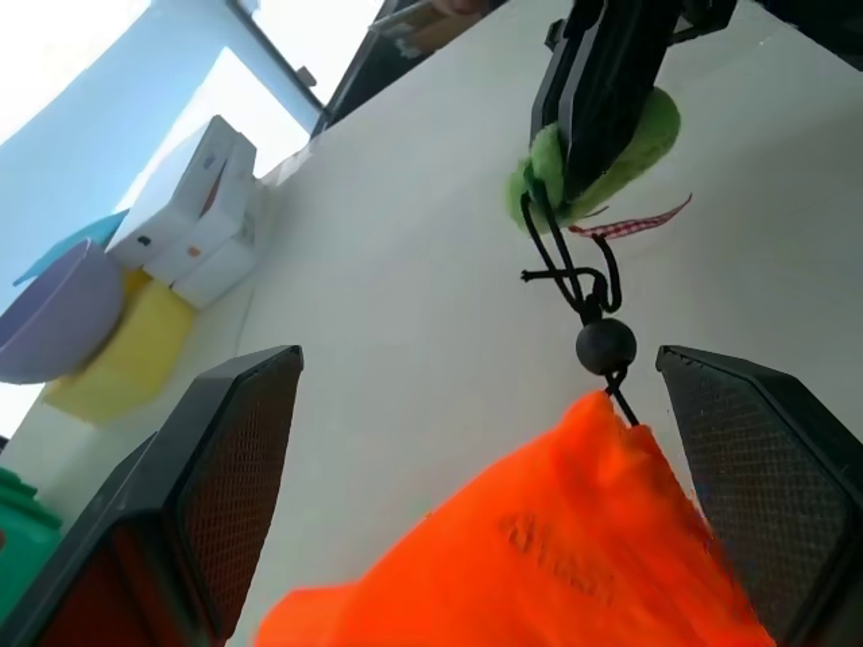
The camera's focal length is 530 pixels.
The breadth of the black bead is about 1.6 centimeters.
